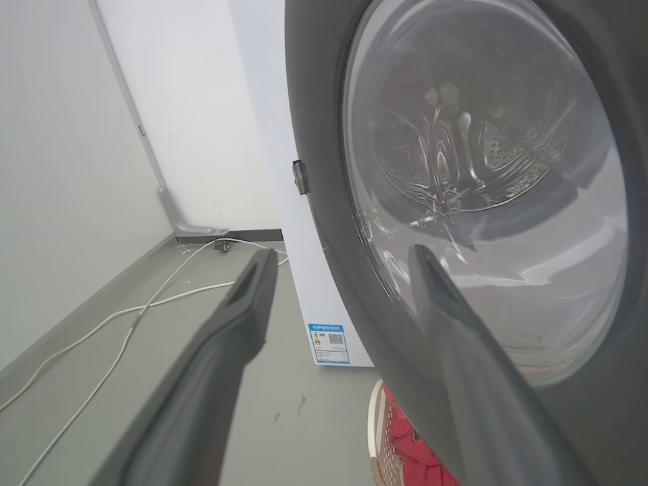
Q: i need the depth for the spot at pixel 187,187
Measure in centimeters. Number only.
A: 124.6
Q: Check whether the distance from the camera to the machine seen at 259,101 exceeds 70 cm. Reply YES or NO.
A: NO.
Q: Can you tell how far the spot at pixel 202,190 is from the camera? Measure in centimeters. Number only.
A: 123.9
